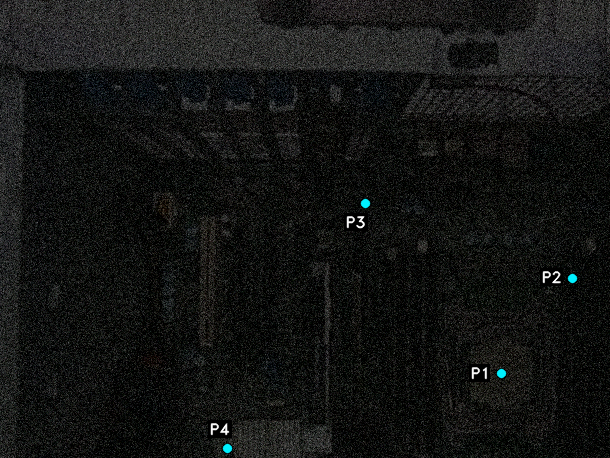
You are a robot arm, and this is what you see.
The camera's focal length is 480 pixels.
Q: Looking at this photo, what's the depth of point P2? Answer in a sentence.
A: Point P2 has a depth from the camera of 0.326m.
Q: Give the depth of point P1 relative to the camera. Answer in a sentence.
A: The distance from the camera to point P1 is 0.316m.
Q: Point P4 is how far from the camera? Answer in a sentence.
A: The z-distance from the camera to point P4 is 0.323m.
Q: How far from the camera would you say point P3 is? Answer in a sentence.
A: The camera sees point P3 at a depth of 0.334m.
